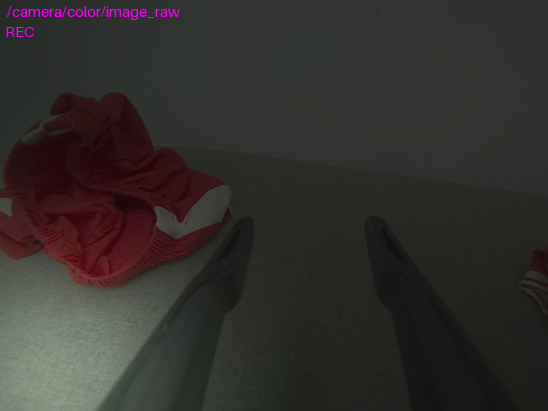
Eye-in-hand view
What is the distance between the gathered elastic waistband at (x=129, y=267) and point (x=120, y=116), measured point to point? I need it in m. Approximately 0.158 m.
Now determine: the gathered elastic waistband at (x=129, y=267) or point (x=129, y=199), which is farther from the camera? That would be point (x=129, y=199).
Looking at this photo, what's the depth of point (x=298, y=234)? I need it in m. Close to 0.282 m.
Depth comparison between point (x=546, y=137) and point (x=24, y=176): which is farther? Point (x=546, y=137), it's more distant.
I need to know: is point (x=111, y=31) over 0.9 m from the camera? No
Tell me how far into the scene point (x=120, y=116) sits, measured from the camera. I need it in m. Looks like 0.289 m.
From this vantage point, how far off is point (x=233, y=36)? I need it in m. Looks like 0.548 m.
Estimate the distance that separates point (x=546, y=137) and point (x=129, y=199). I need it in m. I'd say 0.786 m.
